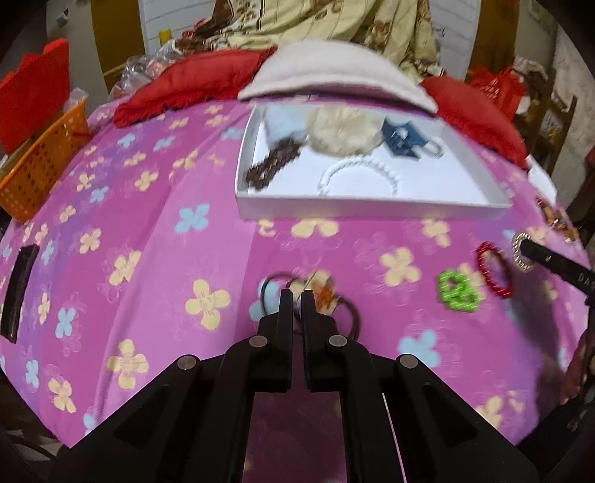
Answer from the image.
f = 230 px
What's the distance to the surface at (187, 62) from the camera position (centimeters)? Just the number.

37.9

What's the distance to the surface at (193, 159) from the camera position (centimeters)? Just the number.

26.4

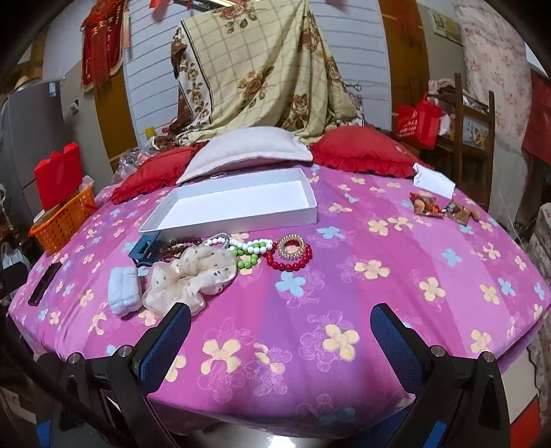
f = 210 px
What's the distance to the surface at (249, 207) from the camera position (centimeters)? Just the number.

42.4

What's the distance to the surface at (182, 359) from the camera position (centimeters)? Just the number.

18.5

